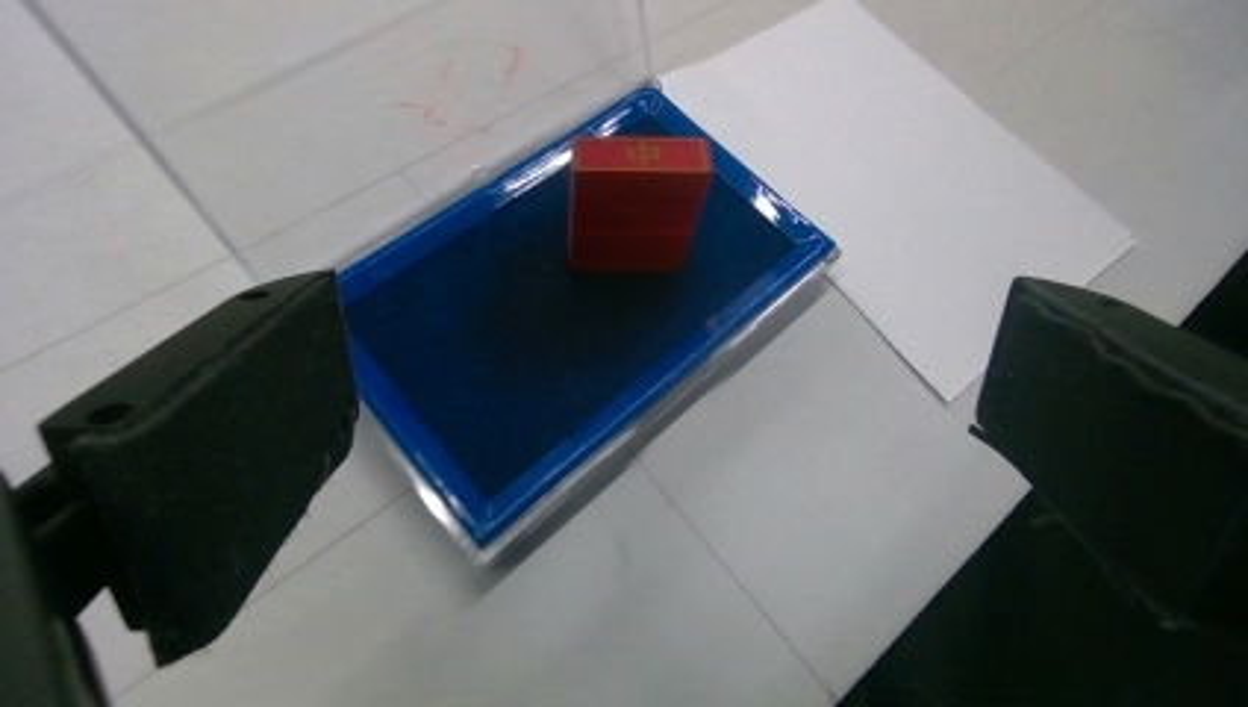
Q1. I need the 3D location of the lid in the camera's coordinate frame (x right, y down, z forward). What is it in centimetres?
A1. [-7.8, -6.3, 16.8]

